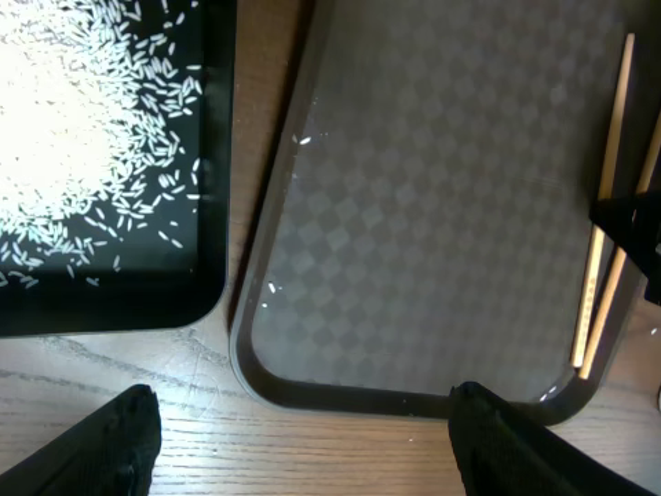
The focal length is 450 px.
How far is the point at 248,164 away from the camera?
0.241 m

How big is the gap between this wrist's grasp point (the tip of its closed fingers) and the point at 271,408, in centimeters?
20.0

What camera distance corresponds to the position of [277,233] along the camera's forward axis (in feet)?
0.834

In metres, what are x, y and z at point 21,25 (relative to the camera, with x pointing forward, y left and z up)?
(0.188, 0.137, 0.099)

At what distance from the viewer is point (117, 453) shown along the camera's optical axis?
0.073 m

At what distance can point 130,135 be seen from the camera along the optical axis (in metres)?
0.214

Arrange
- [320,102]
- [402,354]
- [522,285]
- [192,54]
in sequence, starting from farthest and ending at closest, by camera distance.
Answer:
[522,285], [402,354], [320,102], [192,54]

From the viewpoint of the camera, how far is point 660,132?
13.55 inches

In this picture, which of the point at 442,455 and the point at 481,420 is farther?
the point at 442,455

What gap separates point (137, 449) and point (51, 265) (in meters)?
0.170

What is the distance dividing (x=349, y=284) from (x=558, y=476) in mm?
219

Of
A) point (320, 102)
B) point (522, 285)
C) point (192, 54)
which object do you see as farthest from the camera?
point (522, 285)

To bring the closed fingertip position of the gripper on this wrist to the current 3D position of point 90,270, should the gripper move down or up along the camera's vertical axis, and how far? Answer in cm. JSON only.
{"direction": "up", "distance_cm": 2.2}

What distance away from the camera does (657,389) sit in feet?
1.374

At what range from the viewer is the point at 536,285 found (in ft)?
1.099

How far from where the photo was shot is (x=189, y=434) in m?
0.264

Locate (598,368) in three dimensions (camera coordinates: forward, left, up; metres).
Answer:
(0.364, -0.210, -0.095)

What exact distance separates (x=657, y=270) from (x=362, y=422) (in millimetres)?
200

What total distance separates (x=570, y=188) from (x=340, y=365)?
204 mm

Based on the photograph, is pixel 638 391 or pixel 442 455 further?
pixel 638 391

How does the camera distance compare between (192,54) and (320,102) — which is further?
(320,102)

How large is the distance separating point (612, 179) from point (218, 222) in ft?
0.941

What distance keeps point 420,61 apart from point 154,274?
0.193 metres

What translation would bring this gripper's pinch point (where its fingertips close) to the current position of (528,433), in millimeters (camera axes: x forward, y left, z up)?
(-24, -38, 5)

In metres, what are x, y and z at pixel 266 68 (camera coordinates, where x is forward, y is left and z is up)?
(0.233, 0.034, 0.094)

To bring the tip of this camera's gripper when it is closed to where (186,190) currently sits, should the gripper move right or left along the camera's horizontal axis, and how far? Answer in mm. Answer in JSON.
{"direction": "left", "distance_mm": 68}

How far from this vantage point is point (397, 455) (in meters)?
0.326
